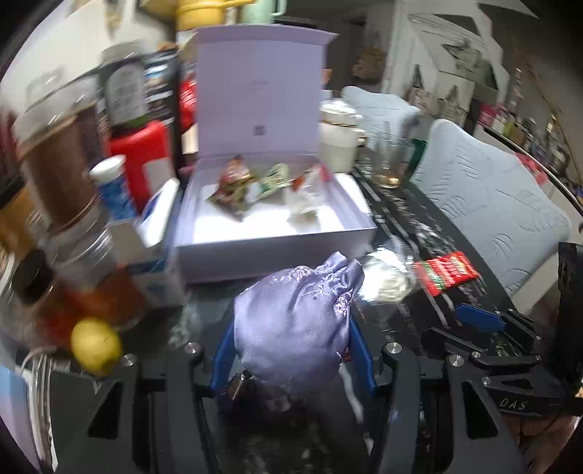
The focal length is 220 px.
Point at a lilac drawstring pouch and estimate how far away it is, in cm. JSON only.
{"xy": [292, 316], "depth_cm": 8.8}
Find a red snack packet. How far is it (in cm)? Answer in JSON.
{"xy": [440, 274], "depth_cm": 26.8}
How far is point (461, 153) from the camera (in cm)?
39.9
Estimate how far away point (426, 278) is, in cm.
26.4
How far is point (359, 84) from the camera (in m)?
1.960
